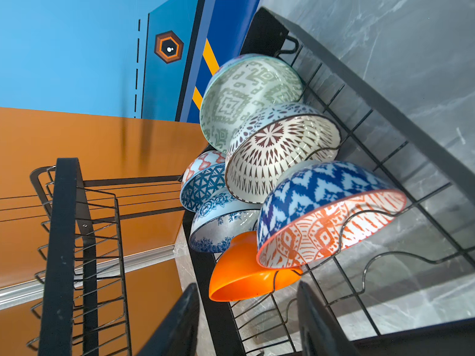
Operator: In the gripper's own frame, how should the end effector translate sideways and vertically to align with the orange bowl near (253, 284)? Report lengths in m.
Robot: 0.010 meters to the right / 0.163 meters down
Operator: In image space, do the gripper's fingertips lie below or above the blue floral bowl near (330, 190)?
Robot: below
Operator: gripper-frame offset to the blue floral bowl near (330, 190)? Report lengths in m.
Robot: 0.050 meters to the right / 0.027 meters up / 0.041 meters forward
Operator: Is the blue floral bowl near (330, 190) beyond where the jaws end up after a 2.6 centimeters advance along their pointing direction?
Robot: yep
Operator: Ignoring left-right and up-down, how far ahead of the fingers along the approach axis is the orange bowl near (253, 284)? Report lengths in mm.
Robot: 128 millimeters
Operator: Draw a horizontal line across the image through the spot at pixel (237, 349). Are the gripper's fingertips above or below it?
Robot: above
